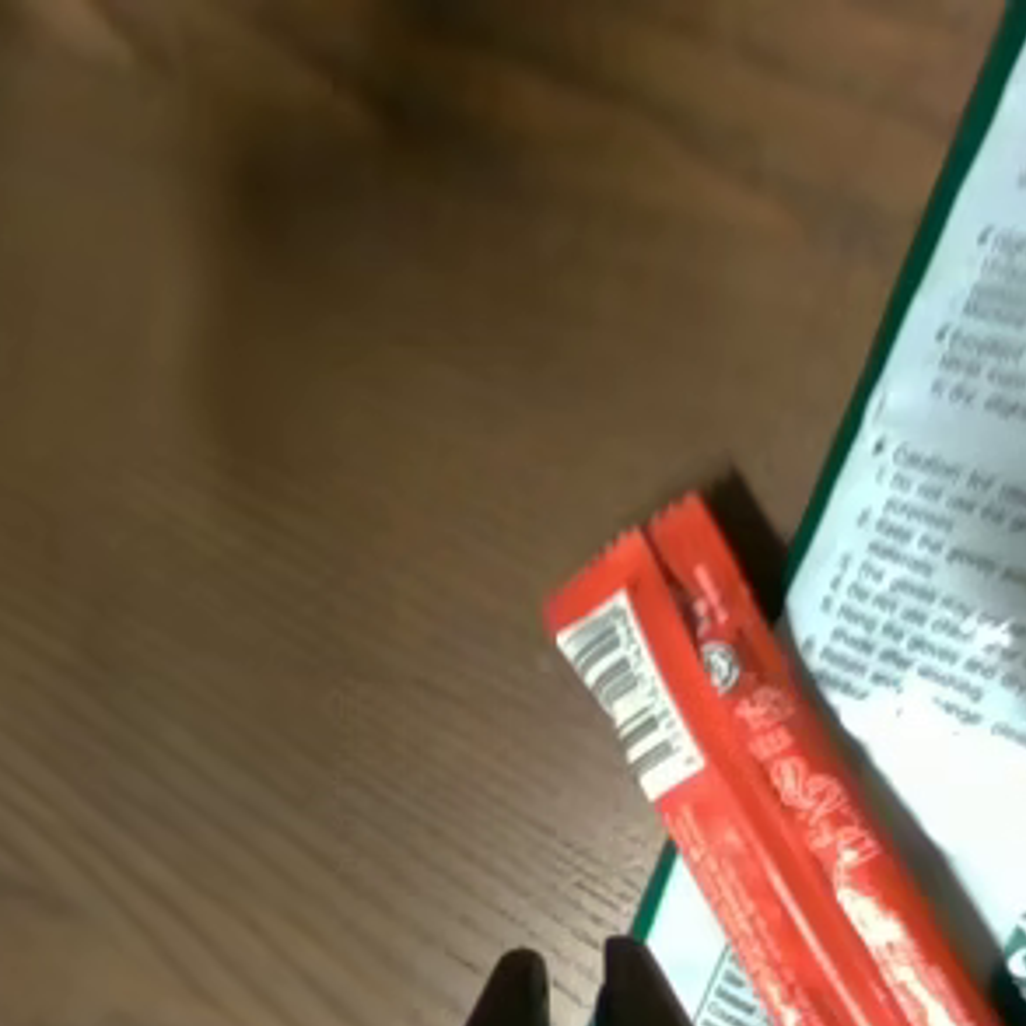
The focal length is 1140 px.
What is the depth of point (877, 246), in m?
0.180
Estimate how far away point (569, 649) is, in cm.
18.5
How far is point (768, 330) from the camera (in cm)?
18.7
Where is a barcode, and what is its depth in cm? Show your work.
Pixel: (607, 653)
Edge pixels: (588, 614), (684, 777)
Span in pixels = √((684 − 588)² + (777 − 614)²) = 189 px
Physical span ≈ 3.0 cm
Distance from the camera = focal length × physical span ÷ span in pixels = 1140 × 3.0 ÷ 189 = 18.1 cm
